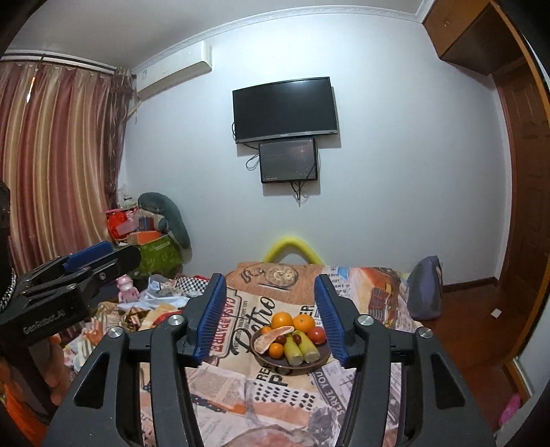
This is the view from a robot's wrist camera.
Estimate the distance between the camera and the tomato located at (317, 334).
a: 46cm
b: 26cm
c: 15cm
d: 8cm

a

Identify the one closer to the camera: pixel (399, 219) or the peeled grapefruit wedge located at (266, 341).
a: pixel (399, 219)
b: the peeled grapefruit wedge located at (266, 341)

b

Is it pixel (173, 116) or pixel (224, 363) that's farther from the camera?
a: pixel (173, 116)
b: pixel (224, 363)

a

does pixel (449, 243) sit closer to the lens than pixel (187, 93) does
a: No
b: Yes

b

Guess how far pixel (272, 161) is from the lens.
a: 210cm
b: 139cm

b

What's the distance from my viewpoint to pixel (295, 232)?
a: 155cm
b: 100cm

a

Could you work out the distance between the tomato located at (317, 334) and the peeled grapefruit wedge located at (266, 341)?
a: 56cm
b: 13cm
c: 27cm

b

